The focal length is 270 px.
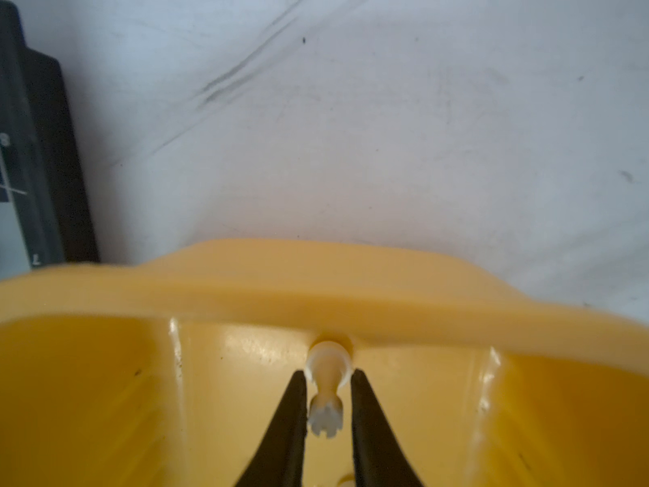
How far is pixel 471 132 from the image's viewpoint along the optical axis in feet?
0.29

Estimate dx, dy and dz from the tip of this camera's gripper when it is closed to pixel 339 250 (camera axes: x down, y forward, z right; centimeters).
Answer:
(-4.4, 0.3, 0.6)

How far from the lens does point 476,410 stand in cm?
11.4

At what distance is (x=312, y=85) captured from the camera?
0.09m

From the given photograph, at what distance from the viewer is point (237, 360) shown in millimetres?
116

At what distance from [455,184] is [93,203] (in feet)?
0.44

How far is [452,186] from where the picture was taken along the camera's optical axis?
0.308 feet

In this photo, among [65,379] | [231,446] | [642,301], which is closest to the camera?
[65,379]

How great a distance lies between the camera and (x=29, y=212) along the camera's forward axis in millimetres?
85

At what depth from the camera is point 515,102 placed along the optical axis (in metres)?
0.09

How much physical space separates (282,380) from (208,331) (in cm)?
3.6

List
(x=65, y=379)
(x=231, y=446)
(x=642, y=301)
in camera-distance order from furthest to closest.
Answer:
(x=231, y=446) > (x=642, y=301) > (x=65, y=379)

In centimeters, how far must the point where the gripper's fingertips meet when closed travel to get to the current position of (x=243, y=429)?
5.6

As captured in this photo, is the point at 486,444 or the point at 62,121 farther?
the point at 486,444

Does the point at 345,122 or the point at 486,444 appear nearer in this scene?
the point at 345,122

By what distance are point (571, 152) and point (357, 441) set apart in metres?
0.11

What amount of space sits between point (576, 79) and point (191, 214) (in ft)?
0.45

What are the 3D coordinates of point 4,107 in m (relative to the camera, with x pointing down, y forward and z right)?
(-0.037, 0.077, -0.092)

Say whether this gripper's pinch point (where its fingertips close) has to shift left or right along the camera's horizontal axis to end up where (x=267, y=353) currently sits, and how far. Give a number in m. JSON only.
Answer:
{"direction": "left", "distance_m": 0.023}

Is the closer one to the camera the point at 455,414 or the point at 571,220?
the point at 571,220

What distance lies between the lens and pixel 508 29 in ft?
0.26

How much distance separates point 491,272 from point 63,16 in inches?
6.66

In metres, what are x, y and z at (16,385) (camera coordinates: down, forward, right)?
(0.031, 0.066, -0.073)

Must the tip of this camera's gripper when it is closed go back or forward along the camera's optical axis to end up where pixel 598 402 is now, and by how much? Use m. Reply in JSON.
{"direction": "back", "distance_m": 0.026}

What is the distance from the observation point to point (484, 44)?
0.08 m

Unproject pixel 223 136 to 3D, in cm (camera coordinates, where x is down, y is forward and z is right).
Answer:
(-3.5, 9.5, -3.6)

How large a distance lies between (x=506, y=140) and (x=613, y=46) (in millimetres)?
38
